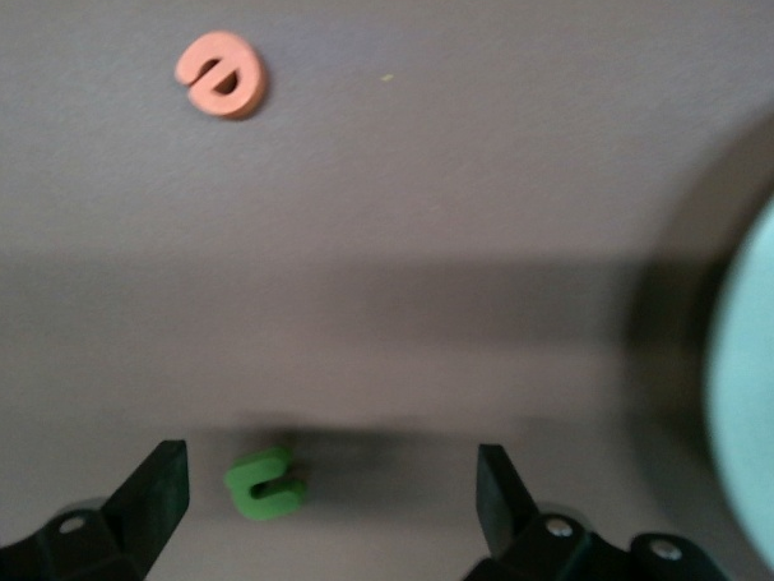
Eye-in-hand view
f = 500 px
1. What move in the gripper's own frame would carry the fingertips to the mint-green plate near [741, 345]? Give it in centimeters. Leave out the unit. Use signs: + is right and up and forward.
(+12.4, +4.0, -1.2)
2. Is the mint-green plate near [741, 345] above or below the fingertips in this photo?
above
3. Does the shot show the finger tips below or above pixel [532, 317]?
below
